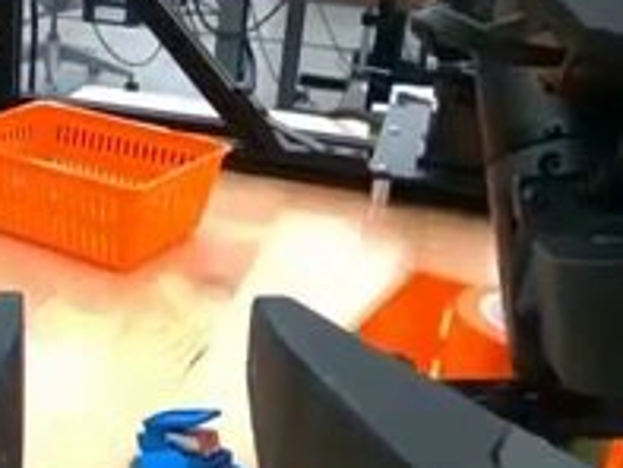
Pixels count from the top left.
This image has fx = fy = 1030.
I want to know how far the surface at (159, 184) is from the surface at (172, 403).
(1) 8 in (2) 6 in (3) 12 in
2
How much further from the camera does the surface at (213, 150) appear to be than the surface at (172, 403)?
(1) 7 in (2) 5 in
1
Depth check: is the surface at (166, 343) in front of the surface at (229, 434) from the camera's point of view?
(1) Yes (2) No
2
